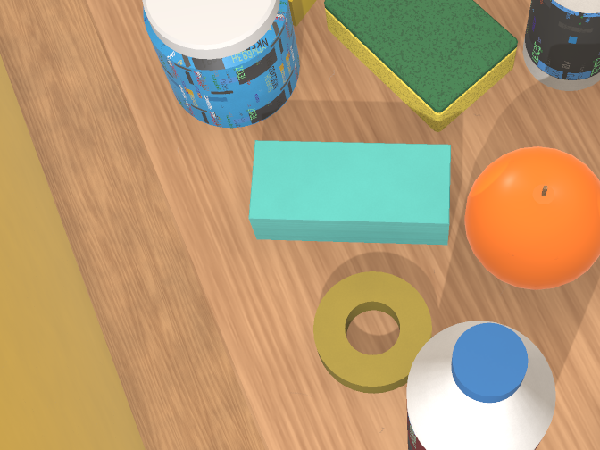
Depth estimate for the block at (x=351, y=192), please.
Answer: 67.4 cm
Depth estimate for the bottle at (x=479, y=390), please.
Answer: 45.3 cm
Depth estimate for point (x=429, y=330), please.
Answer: 66.1 cm
